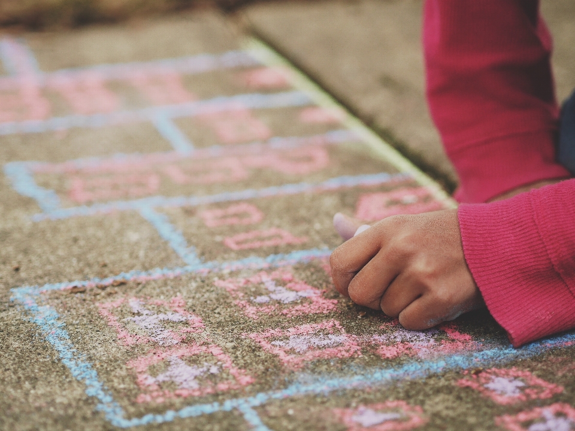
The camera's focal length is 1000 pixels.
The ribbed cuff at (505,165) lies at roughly 28.1 in from the camera.
